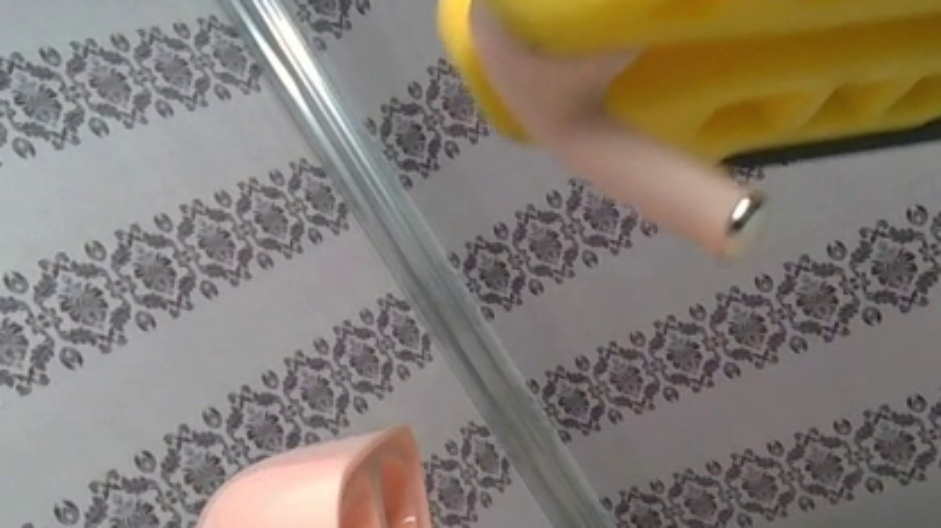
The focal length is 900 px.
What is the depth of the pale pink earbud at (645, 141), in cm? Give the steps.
True size ≈ 2.9 cm
Opposite edges: (469, 24), (760, 217)
Size in the image = √((760 − 469)² + (217 − 24)²) = 349 px
Distance = focal length × true size / size in the image = 900 × 2.9 / 349 = 7.5 cm
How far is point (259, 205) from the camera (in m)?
0.709
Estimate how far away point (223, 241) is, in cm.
67.2
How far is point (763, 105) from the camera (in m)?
0.094
